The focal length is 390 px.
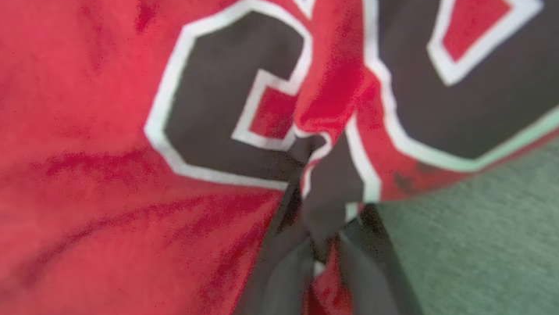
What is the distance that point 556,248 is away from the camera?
0.076 m

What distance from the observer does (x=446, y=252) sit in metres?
0.083

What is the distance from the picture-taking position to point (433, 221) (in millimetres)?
83

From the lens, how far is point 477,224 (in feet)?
0.263

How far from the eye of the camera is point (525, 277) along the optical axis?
79mm

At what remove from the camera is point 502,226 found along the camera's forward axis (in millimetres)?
79

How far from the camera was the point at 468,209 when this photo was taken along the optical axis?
0.262 feet

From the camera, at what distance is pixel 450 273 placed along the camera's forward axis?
0.084m
